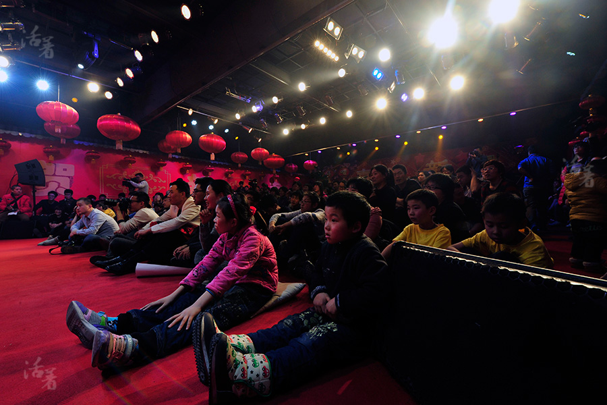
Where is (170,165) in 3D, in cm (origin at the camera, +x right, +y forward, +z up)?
(-544, 957, 153)

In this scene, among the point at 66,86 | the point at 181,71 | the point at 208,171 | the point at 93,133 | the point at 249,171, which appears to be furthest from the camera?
the point at 249,171

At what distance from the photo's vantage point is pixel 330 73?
6160 millimetres

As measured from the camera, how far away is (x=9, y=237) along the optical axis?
21.1ft

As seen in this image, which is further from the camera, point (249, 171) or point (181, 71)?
point (249, 171)

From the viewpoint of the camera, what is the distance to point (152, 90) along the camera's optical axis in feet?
20.2

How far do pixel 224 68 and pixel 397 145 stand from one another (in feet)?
26.9

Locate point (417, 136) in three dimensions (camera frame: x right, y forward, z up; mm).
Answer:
(4652, 9594, 2692)

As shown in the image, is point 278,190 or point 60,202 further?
point 278,190

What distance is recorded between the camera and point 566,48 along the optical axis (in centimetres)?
434

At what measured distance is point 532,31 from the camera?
11.7 ft

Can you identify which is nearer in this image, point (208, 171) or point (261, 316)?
point (261, 316)

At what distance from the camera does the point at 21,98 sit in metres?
6.39

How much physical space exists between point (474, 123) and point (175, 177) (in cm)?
1136

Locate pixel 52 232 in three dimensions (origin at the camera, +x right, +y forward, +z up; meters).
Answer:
(-6.63, 6.20, -0.79)

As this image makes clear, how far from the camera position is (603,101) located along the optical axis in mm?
3900

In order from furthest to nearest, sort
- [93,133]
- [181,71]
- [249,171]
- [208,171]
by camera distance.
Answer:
[249,171] > [208,171] > [93,133] > [181,71]

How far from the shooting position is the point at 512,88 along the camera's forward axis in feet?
18.3

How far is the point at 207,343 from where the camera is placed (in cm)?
95

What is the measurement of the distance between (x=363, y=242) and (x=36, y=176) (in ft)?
31.9

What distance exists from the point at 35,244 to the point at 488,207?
28.0 feet

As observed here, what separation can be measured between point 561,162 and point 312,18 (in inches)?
280

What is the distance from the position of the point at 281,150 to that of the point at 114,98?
21.5 ft
